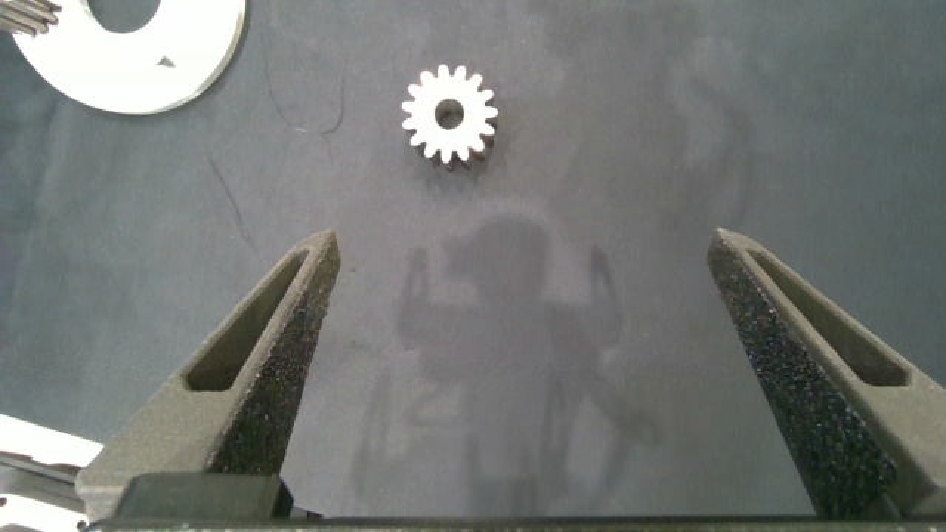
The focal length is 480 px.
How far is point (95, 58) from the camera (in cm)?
27.6
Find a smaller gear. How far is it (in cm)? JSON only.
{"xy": [451, 123], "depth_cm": 27.2}
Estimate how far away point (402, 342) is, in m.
0.29
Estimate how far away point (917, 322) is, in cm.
27.8
